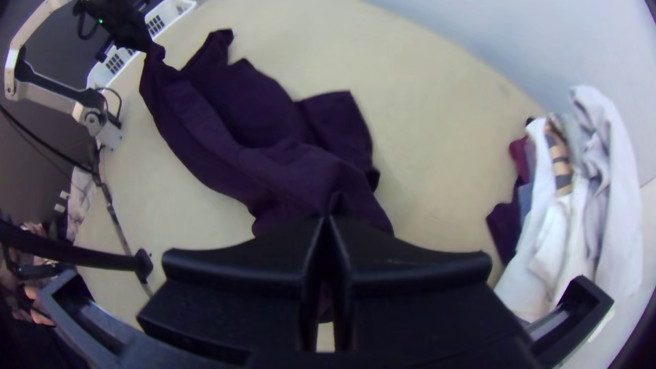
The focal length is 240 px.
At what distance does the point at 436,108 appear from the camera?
35.7 centimetres

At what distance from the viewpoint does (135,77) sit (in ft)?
1.592

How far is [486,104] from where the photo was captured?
1.164ft

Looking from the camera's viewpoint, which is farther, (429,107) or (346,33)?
(346,33)

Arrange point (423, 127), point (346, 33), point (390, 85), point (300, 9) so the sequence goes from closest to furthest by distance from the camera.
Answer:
point (423, 127)
point (390, 85)
point (346, 33)
point (300, 9)

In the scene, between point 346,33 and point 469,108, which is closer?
point 469,108

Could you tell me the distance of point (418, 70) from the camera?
1.290ft

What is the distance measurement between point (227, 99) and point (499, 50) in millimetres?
574

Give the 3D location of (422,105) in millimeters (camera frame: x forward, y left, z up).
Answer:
(360, -155, 84)

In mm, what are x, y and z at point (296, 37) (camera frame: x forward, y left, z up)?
(455, 70, 256)

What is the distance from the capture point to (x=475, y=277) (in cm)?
3.7

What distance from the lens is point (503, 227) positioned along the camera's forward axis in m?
0.254

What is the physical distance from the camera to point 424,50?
41.6 cm

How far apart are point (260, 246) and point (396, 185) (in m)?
0.279

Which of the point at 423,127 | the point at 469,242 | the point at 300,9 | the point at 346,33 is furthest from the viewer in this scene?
the point at 300,9

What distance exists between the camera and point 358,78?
0.392 metres

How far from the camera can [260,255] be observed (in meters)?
0.048

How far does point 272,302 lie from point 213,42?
1.796 ft

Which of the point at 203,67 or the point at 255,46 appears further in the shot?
the point at 255,46

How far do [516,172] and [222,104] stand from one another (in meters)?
0.507

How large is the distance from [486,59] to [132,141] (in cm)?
83.3

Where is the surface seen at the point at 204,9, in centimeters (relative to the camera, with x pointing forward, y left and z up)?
(58.6, 41.2, 49.0)

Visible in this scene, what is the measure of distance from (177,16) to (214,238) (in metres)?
1.071
